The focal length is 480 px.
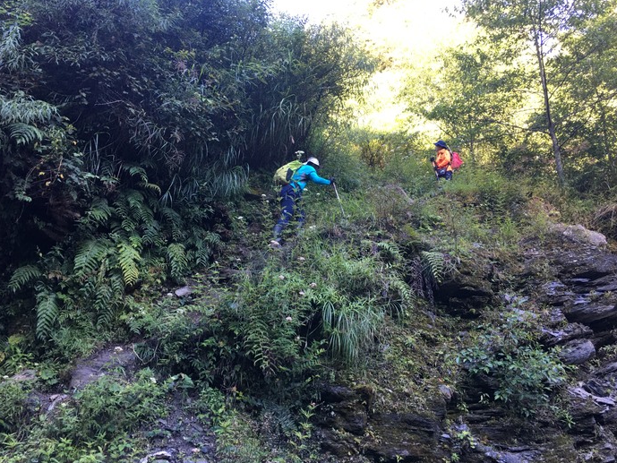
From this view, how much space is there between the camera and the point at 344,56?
36.1ft

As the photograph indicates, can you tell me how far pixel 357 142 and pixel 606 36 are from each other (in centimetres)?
637

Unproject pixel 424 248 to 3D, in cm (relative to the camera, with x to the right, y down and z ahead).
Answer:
(196, 29, 819)

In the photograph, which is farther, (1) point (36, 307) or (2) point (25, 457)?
(1) point (36, 307)

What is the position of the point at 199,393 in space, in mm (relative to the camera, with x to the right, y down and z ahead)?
(-1229, 1824, 5451)

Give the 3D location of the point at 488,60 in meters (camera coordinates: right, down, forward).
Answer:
(4.50, -4.28, 12.11)

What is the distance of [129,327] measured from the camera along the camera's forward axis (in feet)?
20.7

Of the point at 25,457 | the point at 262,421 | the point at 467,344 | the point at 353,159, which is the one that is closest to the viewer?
the point at 25,457

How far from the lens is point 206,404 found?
17.2ft

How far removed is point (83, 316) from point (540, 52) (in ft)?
37.6

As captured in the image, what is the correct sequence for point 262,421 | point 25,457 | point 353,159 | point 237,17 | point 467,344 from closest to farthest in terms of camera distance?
point 25,457, point 262,421, point 467,344, point 237,17, point 353,159

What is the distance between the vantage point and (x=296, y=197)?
29.1ft

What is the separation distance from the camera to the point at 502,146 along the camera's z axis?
12.6 m

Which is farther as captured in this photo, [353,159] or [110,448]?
[353,159]

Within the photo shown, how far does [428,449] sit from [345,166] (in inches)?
302

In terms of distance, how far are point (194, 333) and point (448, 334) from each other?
3.68 metres

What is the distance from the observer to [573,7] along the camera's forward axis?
11.1 metres

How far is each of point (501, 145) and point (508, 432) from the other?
28.7 feet

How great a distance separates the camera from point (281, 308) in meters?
5.85

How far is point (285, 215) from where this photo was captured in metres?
8.41

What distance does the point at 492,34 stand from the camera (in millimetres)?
11894

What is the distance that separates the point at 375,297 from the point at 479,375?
1.64m

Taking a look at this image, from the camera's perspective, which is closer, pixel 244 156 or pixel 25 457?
pixel 25 457
